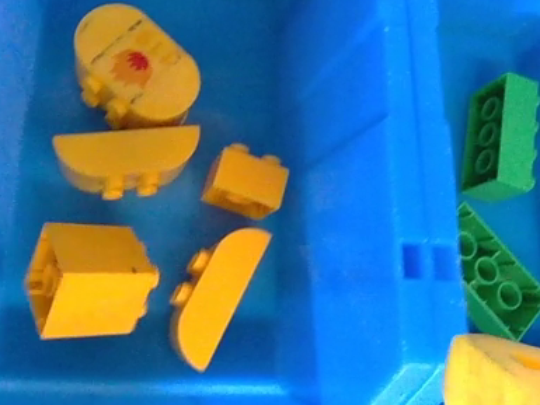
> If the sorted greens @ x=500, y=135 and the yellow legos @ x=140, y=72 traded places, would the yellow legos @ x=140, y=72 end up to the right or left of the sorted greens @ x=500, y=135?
Right.
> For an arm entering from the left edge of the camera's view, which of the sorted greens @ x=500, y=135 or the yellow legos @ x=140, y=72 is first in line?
The yellow legos.
